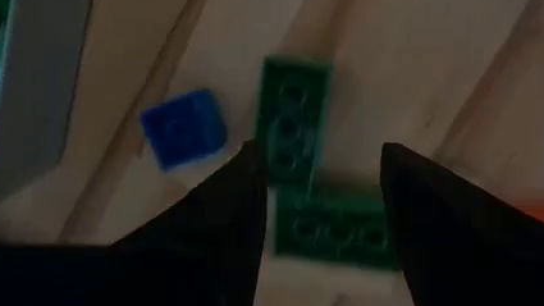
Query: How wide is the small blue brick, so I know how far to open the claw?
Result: 38 millimeters
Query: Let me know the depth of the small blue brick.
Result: 199 millimeters
